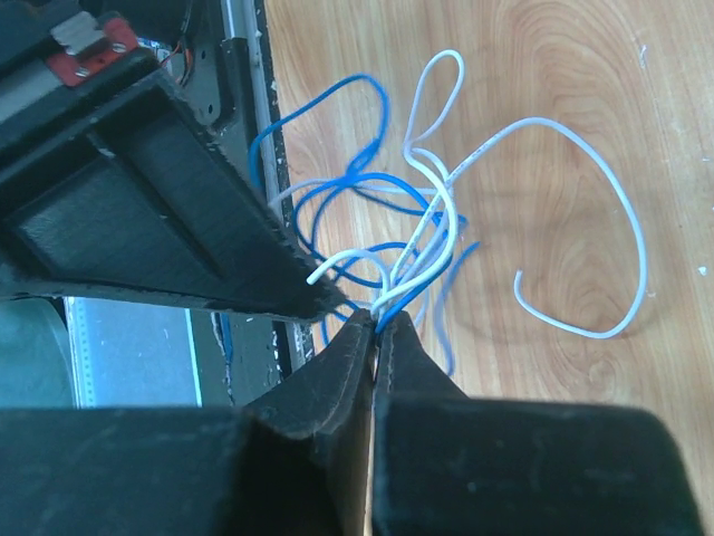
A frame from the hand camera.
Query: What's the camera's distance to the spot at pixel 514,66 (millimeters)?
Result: Roughly 175 millimeters from the viewpoint.
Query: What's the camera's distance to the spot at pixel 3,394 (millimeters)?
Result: Roughly 836 millimeters from the viewpoint.
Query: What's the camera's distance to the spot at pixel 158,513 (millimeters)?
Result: Roughly 31 millimeters from the viewpoint.
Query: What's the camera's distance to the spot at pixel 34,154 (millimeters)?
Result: Roughly 118 millimeters from the viewpoint.
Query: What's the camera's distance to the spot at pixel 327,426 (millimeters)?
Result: Roughly 63 millimeters from the viewpoint.
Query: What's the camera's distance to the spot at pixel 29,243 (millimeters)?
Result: Roughly 130 millimeters from the viewpoint.
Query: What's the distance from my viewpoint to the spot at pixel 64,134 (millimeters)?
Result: 119 millimeters or so.
